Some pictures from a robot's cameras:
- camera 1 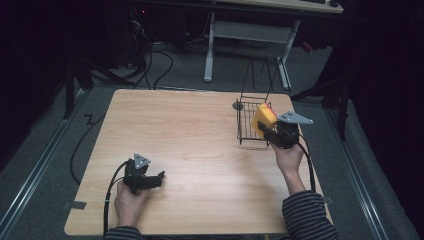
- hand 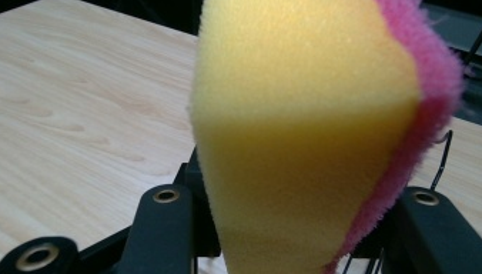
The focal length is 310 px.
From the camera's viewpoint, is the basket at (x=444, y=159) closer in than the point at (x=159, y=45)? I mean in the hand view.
yes
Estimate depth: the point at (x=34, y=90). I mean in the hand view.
That's 0.383 meters.
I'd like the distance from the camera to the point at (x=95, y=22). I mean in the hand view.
Around 0.515 meters.
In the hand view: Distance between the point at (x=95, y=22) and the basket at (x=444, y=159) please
Best guess: 0.535 meters.
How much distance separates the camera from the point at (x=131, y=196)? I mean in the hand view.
It's 0.275 meters away.
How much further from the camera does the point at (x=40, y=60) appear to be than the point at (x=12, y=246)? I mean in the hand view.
Roughly 0.188 meters.
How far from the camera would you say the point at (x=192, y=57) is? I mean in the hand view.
I'd say 0.440 meters.
